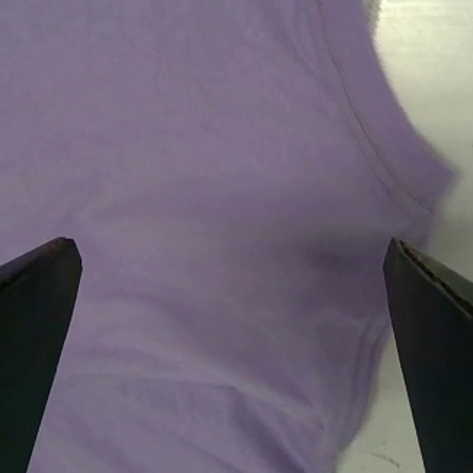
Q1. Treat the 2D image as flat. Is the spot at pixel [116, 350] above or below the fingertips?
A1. In the 2D image, the spot at pixel [116, 350] is below the fingertips.

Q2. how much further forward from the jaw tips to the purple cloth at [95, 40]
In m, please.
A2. Estimated 0.149m.

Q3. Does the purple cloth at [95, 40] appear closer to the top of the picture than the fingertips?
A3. Yep.

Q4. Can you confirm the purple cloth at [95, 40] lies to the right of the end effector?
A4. Nope.

